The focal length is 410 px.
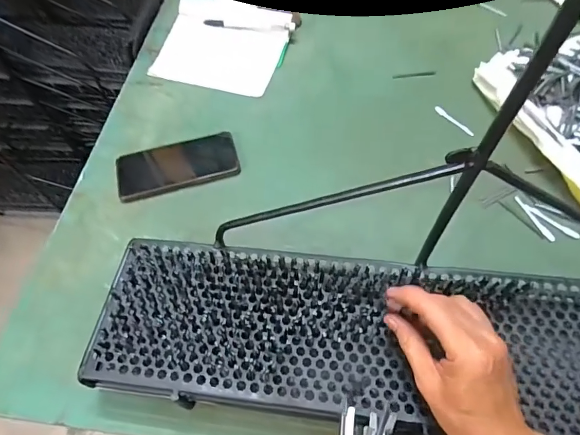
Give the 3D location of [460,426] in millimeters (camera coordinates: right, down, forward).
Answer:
(119, 146, 289)

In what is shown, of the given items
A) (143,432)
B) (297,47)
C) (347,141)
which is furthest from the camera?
(297,47)

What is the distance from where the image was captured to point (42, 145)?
121.6cm

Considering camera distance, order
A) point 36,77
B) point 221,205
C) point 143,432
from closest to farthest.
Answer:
1. point 143,432
2. point 221,205
3. point 36,77

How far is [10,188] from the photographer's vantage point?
48.54 inches

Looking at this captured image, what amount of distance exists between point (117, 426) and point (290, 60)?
1.862ft

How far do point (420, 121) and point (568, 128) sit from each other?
0.194 meters

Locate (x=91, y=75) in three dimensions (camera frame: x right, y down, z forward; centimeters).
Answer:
(-50.3, -35.8, 104.3)

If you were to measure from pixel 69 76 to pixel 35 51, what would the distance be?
3.43 inches

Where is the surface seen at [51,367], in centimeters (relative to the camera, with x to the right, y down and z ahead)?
(-24.6, 15.5, 42.5)

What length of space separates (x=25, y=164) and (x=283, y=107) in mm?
958

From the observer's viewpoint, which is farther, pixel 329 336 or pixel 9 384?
pixel 9 384

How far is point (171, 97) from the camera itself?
658 mm

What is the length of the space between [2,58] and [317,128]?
0.881 meters

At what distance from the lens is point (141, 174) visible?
56.0 centimetres

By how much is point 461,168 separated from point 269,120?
1.236 ft

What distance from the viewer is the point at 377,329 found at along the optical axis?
0.374m

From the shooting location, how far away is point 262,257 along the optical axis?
409 millimetres

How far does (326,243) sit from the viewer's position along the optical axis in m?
0.494

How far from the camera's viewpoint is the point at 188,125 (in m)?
0.620

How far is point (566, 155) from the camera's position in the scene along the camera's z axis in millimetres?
516

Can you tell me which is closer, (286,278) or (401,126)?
(286,278)

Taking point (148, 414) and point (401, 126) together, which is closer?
point (148, 414)
